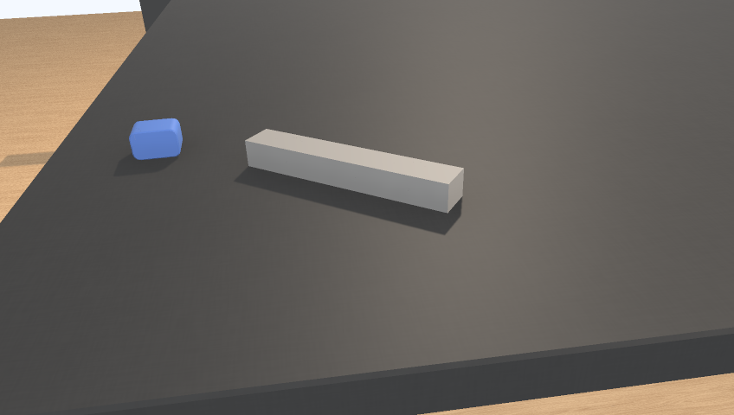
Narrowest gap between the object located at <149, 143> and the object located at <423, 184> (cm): 6.0 cm
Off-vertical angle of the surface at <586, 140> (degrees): 90 degrees
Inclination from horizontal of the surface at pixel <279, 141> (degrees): 0 degrees
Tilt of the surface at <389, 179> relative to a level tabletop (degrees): 90 degrees
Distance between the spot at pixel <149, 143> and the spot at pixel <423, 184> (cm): 22.0 cm
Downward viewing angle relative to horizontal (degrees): 29 degrees
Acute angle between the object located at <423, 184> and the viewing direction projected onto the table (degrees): 60 degrees
